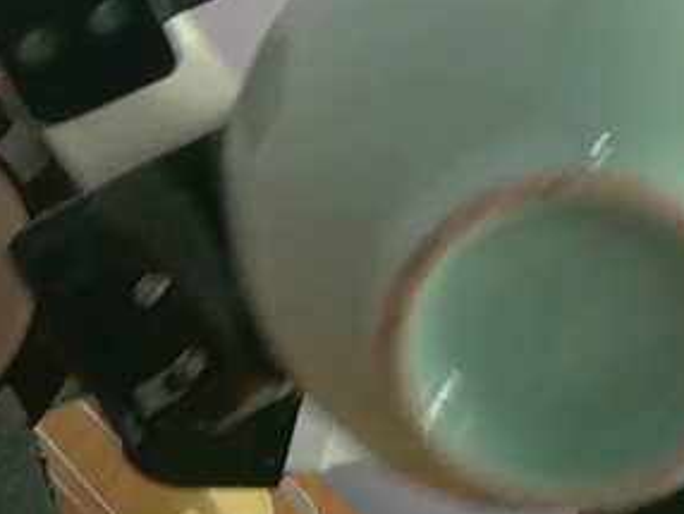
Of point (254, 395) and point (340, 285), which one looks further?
point (254, 395)

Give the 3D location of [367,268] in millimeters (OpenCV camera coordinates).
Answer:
(4, 1, 133)

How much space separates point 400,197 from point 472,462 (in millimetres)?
38

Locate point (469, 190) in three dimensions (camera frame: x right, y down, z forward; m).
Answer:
(0.017, -0.009, 0.123)

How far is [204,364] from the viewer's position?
233 mm

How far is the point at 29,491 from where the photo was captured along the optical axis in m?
0.098

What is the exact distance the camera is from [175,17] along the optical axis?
9.40 inches

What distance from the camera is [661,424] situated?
130mm

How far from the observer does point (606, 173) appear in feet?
0.389

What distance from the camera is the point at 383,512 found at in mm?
983

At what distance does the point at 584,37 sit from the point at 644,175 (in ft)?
0.079

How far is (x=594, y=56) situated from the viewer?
0.128 meters

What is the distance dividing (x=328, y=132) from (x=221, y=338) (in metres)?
0.080

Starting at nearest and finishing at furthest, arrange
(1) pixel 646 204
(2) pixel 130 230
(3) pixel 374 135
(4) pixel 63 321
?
(1) pixel 646 204 → (3) pixel 374 135 → (2) pixel 130 230 → (4) pixel 63 321

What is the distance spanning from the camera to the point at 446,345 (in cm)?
12.8

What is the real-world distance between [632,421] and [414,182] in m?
0.045

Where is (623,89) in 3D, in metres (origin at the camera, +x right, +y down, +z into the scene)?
(0.039, -0.023, 0.125)

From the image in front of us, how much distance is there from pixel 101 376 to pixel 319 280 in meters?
0.122

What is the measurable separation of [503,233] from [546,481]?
37 millimetres

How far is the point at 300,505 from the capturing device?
87.3cm

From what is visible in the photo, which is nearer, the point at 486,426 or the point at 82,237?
the point at 486,426

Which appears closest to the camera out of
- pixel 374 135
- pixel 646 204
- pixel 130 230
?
pixel 646 204

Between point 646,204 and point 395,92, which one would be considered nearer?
point 646,204
